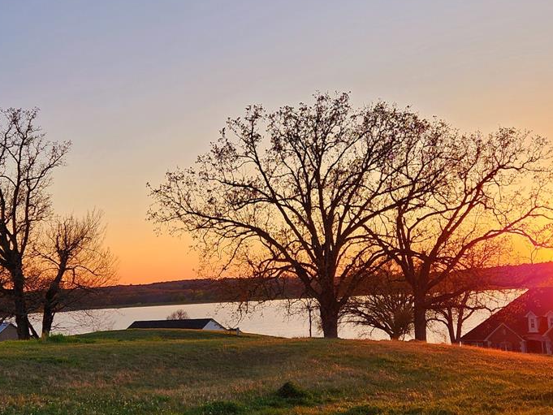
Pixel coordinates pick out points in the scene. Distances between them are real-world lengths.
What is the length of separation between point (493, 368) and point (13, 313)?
26347 millimetres

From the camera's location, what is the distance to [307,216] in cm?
3519

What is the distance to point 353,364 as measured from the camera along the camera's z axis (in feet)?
74.5

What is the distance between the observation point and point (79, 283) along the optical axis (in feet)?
134

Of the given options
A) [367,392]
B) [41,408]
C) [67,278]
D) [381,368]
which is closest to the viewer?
[41,408]

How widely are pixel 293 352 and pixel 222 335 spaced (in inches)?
410

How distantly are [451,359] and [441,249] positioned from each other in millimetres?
12638

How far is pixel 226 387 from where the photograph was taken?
17.5 meters

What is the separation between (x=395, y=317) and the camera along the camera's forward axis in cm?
5928

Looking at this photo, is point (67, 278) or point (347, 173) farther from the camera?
point (67, 278)

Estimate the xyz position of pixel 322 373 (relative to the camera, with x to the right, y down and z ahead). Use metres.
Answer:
(1.34, 4.81, 20.43)

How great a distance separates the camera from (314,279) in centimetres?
3565

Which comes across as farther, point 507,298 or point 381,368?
point 507,298

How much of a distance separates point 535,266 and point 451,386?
20515mm

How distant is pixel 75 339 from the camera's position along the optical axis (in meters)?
29.6

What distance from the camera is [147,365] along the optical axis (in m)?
21.0

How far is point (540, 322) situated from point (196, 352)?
52716mm

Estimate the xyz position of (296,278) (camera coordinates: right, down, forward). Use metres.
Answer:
(1.04, 3.67, 36.46)

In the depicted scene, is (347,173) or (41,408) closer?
(41,408)

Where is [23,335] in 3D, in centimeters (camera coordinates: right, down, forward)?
(-1468, 741, 4022)

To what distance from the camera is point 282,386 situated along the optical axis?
1669cm

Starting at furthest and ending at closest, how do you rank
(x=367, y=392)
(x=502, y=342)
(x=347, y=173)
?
(x=502, y=342), (x=347, y=173), (x=367, y=392)

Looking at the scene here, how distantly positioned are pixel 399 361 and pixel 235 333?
15949 millimetres
